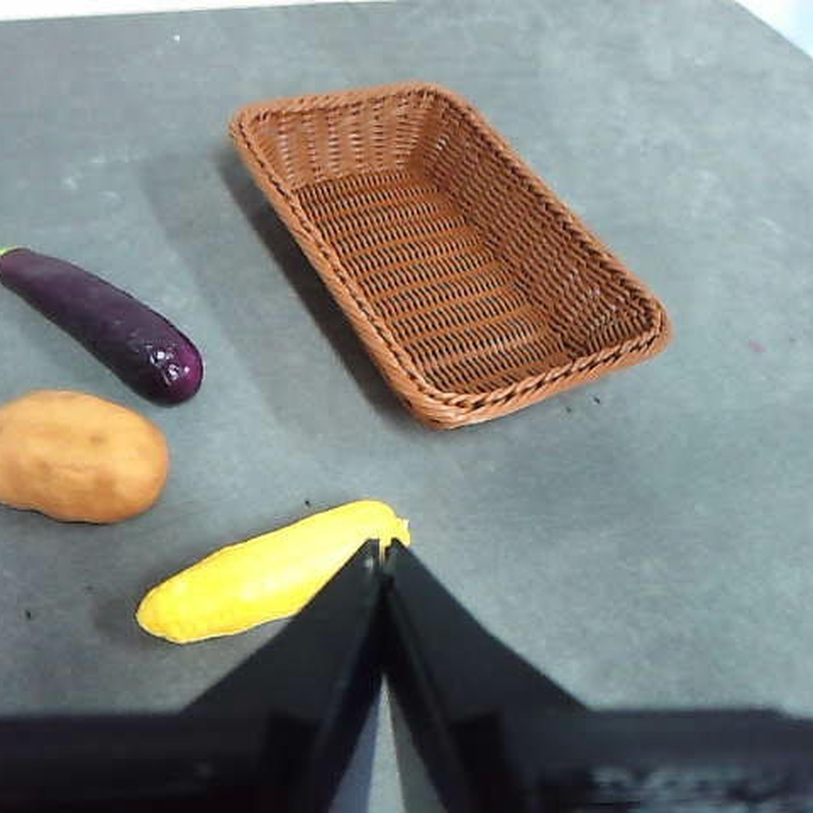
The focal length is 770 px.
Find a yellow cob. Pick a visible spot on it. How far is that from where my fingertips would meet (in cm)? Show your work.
Where the fingertips would meet: at (381, 563), depth ≈ 13.3 cm
Yellow cob: at (265, 575), depth ≈ 35.9 cm
Forward = object depth - fingertip depth = 35.9 - 13.3 = 22.6 cm
Right of the fingertips ≈ -5.5 cm
Down from the fingertips ≈ 5.1 cm
Distance = √(forward² + right² + down²) = √(22.6² + (-5.5)² + 5.1²) = 23.8 cm
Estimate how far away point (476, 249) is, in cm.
58.2
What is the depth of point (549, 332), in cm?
54.1
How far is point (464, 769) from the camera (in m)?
0.069
